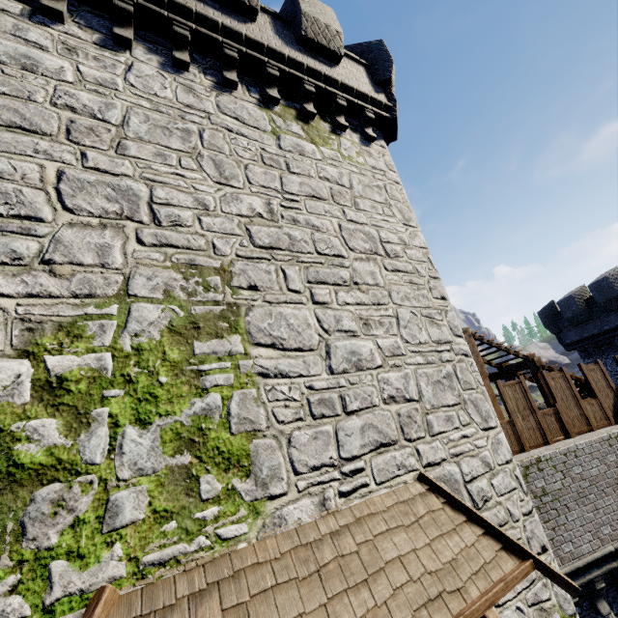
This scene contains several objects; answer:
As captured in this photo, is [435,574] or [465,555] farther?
[465,555]

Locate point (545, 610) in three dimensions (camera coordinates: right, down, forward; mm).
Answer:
(3782, 4833, 4949)

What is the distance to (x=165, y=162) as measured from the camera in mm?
5082

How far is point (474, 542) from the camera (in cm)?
423

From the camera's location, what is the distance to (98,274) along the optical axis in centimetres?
387

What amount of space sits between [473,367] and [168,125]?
767 centimetres

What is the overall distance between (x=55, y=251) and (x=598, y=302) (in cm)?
2452

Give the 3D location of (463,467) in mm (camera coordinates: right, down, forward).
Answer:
(2685, 2769, 5387)

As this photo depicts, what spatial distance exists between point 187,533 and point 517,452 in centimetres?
1011

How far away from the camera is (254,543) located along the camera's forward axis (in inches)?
136

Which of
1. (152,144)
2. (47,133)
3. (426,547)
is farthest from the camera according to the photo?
(152,144)

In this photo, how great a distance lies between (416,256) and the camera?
749cm

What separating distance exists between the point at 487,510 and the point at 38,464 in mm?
6351

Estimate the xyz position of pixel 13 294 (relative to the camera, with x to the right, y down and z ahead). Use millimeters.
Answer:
(-3221, -152, 3363)

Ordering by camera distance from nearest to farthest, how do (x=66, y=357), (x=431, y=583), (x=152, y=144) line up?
1. (x=66, y=357)
2. (x=431, y=583)
3. (x=152, y=144)

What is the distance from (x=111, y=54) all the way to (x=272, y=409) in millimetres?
6775

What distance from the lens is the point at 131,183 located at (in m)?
4.62

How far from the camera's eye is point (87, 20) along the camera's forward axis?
18.3 feet

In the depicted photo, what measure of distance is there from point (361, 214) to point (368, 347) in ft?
10.8

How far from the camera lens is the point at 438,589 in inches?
142

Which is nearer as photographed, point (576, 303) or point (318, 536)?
point (318, 536)

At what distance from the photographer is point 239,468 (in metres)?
3.71
